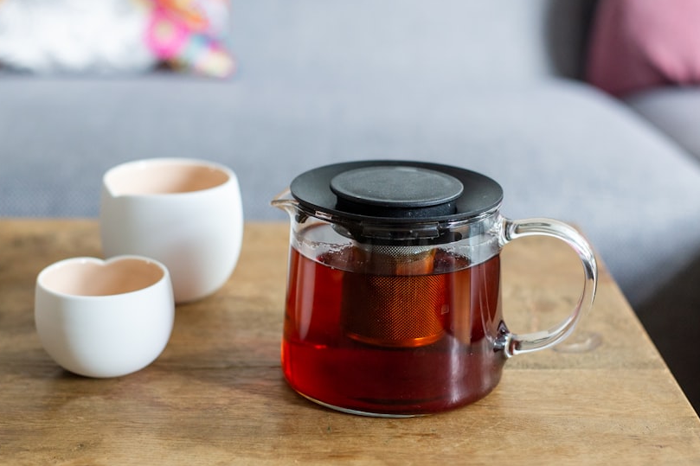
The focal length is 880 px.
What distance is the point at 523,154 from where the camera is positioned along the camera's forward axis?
1.17m

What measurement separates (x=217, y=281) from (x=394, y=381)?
0.23 meters

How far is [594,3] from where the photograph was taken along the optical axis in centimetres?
173

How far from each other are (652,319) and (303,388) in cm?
67

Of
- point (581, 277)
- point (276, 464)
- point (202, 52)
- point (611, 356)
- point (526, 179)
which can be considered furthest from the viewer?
point (202, 52)

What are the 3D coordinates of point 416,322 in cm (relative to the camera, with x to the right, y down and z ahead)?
(4, 5, 53)

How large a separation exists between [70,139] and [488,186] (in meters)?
0.78

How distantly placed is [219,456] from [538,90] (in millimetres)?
1164

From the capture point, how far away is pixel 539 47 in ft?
5.48

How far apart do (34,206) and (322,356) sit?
2.28 ft

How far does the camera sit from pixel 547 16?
1.67 metres

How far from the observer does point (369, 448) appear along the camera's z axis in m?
0.51

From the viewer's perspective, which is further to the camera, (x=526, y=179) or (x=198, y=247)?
(x=526, y=179)

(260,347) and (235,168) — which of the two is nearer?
(260,347)

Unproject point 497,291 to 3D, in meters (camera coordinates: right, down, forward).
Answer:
(0.10, 0.04, 0.57)

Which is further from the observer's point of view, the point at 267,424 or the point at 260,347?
the point at 260,347

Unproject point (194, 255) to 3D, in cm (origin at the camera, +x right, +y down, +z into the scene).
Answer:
(-12, 2, 68)

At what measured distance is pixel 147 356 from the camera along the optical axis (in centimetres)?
59

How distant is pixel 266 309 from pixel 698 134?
0.88 metres

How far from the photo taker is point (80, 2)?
1.48 metres

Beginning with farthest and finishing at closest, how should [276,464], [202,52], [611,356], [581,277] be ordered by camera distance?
[202,52] > [581,277] > [611,356] > [276,464]

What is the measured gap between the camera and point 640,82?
63.4 inches

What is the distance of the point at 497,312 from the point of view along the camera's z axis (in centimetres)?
58
